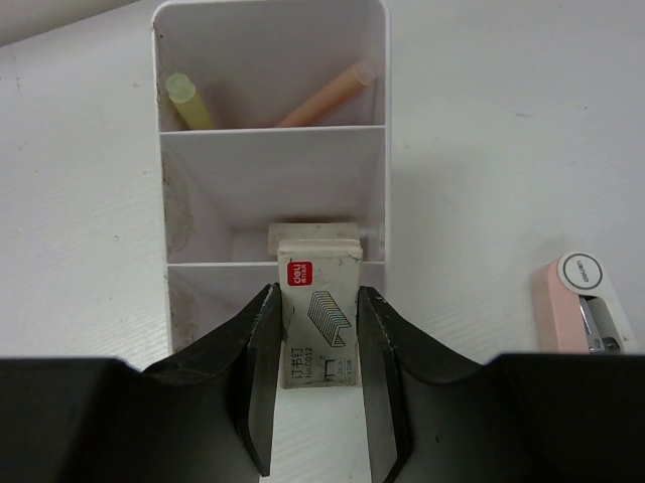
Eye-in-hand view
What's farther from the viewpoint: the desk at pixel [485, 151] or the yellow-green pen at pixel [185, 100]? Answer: the desk
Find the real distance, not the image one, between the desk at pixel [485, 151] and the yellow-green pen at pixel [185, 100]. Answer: 205 millimetres
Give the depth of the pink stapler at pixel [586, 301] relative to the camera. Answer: 214 millimetres
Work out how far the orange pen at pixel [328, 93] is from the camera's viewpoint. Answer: 189 millimetres
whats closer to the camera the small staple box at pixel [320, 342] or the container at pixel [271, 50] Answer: the small staple box
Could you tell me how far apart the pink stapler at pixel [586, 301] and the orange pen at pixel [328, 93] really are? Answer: 177 millimetres
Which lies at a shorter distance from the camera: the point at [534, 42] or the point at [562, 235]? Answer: the point at [562, 235]
